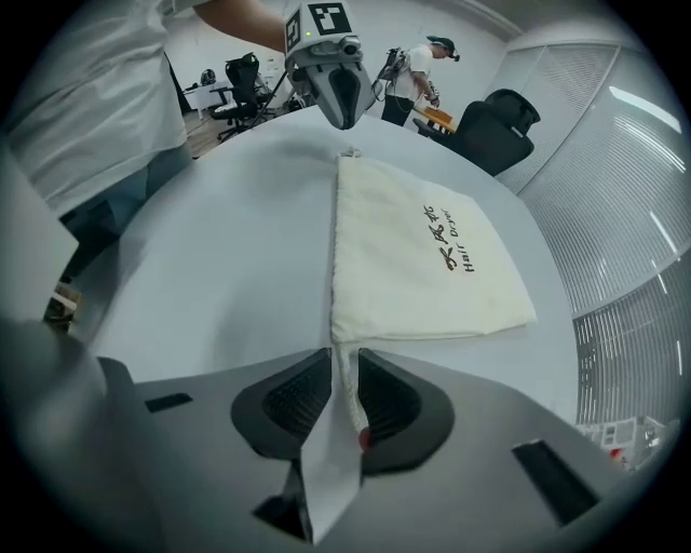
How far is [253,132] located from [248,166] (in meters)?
0.166

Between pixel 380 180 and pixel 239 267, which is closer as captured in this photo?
pixel 239 267

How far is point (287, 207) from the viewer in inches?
6.92

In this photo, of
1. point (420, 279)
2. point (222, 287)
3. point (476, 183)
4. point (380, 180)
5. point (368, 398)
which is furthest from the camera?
point (476, 183)

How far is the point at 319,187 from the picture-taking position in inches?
7.98

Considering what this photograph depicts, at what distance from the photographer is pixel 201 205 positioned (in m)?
0.156

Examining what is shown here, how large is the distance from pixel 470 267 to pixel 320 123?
467 millimetres

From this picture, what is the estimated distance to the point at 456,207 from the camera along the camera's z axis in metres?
0.245

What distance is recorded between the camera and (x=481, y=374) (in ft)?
0.404

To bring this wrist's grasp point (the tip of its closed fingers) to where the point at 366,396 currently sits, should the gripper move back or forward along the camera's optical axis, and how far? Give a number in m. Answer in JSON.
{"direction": "back", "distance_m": 0.018}

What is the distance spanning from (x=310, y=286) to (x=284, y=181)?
0.510ft

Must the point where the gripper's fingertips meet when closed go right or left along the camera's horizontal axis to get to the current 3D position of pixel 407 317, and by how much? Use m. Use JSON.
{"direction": "right", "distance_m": 0.060}

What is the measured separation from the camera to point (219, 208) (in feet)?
0.521

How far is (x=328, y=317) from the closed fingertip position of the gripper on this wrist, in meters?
0.029

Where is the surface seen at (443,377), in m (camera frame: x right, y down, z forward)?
(0.088, 0.097, 0.121)

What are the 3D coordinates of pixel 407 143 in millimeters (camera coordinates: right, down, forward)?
(174, -366, 378)

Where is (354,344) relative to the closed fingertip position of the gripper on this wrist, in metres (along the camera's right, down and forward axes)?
(0.013, 0.003, 0.014)

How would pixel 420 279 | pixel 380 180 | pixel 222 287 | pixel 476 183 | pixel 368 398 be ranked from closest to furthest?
pixel 368 398 < pixel 222 287 < pixel 420 279 < pixel 380 180 < pixel 476 183

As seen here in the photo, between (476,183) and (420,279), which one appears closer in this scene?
(420,279)

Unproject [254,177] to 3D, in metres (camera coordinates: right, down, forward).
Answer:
(-0.129, -0.131, 0.192)

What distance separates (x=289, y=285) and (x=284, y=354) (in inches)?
2.21

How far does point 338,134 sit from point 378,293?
0.380 meters

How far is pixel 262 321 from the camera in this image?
11.7 centimetres

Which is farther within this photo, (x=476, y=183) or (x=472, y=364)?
(x=476, y=183)

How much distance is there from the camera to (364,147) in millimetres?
296

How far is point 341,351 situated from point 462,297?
14.2cm

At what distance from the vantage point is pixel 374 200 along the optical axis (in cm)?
19.7
